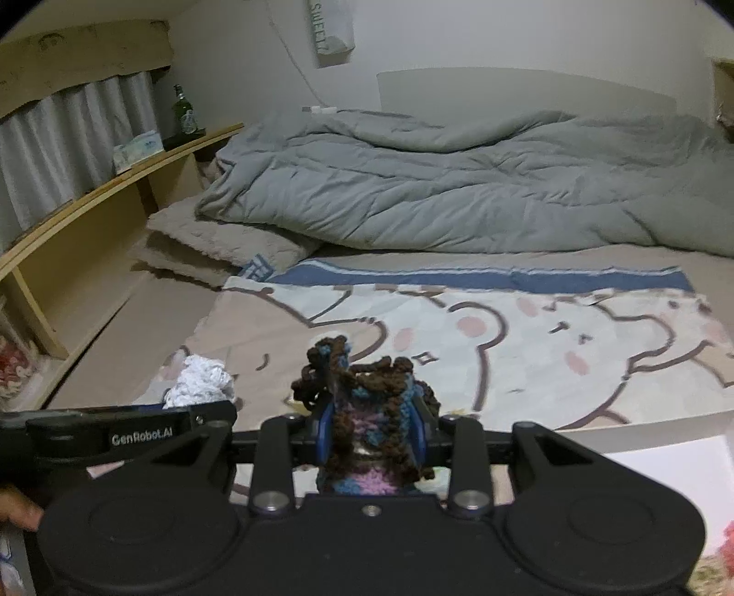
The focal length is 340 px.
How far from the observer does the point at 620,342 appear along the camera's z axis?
0.419m

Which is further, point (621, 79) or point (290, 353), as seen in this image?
point (621, 79)

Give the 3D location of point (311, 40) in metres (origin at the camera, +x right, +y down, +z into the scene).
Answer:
(-0.227, -0.996, 0.907)

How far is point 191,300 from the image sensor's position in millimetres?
712

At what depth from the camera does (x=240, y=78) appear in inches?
40.14

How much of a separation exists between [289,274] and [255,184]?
23.7 cm

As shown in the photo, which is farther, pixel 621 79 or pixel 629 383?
pixel 621 79

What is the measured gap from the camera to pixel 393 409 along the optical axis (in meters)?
0.118

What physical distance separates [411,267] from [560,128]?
679mm

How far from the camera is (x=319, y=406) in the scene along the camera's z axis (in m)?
0.114

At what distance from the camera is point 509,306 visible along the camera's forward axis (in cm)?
52.2

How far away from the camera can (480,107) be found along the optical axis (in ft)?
3.110

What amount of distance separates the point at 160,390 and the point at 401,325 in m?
0.403

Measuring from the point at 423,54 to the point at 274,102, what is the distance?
22.99 inches

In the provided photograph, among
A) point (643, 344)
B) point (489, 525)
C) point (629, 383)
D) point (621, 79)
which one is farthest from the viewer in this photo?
point (621, 79)

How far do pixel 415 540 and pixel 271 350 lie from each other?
20.51 inches

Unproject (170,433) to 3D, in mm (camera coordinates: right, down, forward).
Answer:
(-88, 50, 123)

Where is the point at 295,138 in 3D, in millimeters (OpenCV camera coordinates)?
(-226, -516, 862)

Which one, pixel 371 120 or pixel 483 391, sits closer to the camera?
pixel 483 391

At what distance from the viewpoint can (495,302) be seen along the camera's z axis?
53.2 cm

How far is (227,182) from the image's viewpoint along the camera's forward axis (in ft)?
2.145

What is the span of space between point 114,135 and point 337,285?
3.519 feet

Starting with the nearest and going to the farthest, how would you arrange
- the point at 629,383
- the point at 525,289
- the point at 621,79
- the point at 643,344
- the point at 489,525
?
the point at 489,525
the point at 629,383
the point at 643,344
the point at 525,289
the point at 621,79
